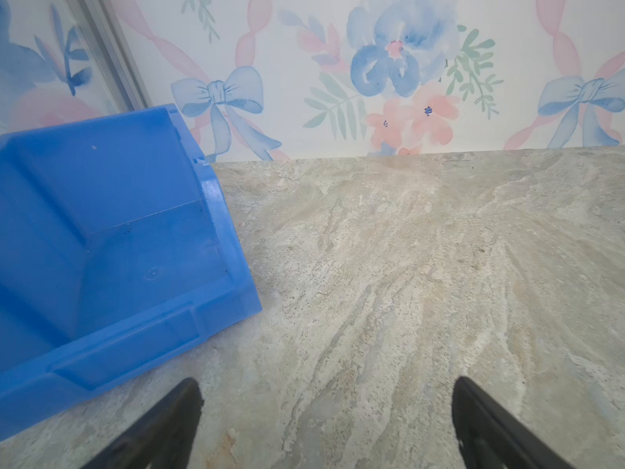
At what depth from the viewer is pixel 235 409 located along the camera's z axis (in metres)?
0.177

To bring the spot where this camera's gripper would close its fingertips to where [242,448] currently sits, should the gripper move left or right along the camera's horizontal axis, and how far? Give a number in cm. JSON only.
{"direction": "left", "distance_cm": 4.7}

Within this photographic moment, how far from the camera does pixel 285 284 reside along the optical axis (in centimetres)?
25.4

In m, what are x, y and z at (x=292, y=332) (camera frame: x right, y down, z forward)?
(-0.016, 0.075, 0.216)

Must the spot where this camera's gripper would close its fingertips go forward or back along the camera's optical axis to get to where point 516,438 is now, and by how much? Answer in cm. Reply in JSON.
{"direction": "back", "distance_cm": 3.2}

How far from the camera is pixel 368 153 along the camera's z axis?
0.454m

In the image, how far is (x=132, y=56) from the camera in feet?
1.319

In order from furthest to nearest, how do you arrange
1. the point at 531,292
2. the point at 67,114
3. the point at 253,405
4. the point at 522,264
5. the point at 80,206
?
the point at 67,114 → the point at 80,206 → the point at 522,264 → the point at 531,292 → the point at 253,405

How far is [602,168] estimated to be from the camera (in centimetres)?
35.6

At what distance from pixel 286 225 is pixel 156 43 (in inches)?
12.59

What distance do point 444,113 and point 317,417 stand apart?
436mm

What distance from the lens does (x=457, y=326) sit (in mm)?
204

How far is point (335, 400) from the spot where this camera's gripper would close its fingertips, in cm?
9.8

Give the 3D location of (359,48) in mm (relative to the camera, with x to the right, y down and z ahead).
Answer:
(68, -250, 378)

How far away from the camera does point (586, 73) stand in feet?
1.214

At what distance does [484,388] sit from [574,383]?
60mm

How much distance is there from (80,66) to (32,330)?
0.334 meters

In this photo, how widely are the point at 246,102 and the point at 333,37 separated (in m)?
0.158

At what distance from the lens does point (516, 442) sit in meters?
0.061

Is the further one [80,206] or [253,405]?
[80,206]

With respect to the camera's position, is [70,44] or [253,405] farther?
[70,44]

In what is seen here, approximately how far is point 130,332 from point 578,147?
0.630m

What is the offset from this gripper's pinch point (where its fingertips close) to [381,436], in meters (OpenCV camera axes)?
(0.038, 0.064, 0.064)

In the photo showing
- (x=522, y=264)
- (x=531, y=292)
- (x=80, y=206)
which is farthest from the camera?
(x=80, y=206)

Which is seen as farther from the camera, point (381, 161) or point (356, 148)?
point (356, 148)

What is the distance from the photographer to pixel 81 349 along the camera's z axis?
0.498 ft

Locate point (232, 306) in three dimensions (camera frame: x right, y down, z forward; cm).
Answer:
(-5.6, 4.7, 18.7)
